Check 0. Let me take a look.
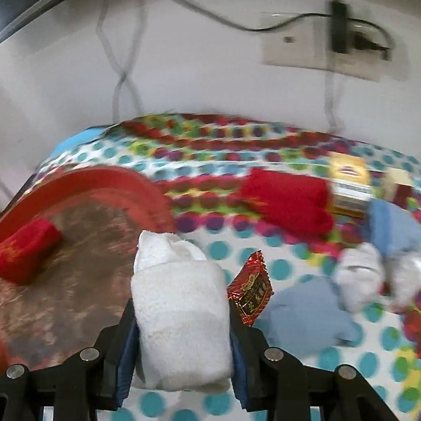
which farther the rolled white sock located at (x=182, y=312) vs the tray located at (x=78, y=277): the tray
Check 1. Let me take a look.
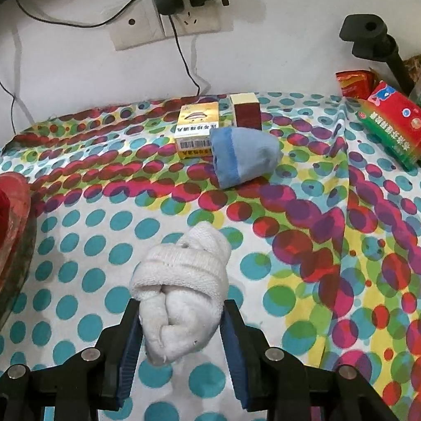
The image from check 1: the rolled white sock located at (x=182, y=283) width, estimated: 0.040 meters
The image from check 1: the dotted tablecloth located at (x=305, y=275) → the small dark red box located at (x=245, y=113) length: 0.169 meters
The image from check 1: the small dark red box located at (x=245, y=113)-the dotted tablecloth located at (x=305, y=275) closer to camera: the dotted tablecloth
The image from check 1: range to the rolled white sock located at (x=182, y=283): 0.106 meters
